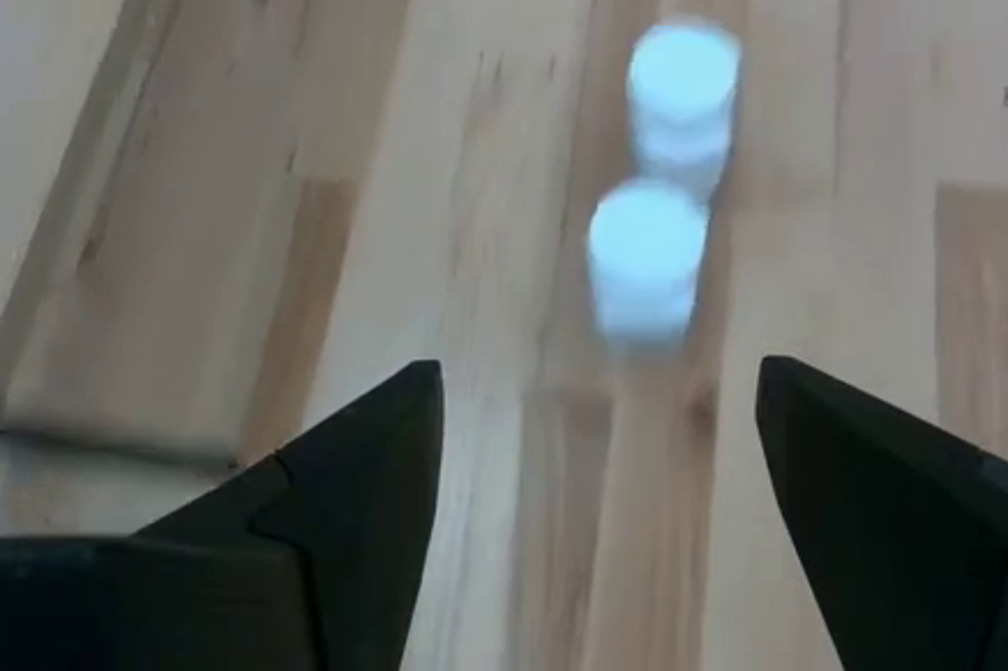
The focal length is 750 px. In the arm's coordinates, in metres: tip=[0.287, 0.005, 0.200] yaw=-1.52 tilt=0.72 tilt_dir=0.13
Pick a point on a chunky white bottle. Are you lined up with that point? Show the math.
Chunky white bottle: pixel (686, 58)
Going straight down, the gripper lands at: (594, 496)
Offset right in the picture ~ 0.037 m
Offset up in the picture ~ 0.145 m
Picture right, in the arm's axes = (cos(yaw), sin(yaw)) = (cos(-1.52), sin(-1.52)) = (0.051, -0.999)
Picture up, in the arm's axes = (-sin(yaw), cos(yaw)) = (0.999, 0.051)
Move = offset right * picture right + offset up * picture up = 0.037 * (0.051, -0.999) + 0.145 * (0.999, 0.051) = (0.147, -0.030) m
New position = tip + move = (0.287, 0.005) + (0.147, -0.030) = (0.434, -0.025) m
Distance to move = sqrt(0.147**2 + (-0.030)**2) = 0.150 m
Lined up (within 0.02 m)? 0.150 >= 0.02, so no
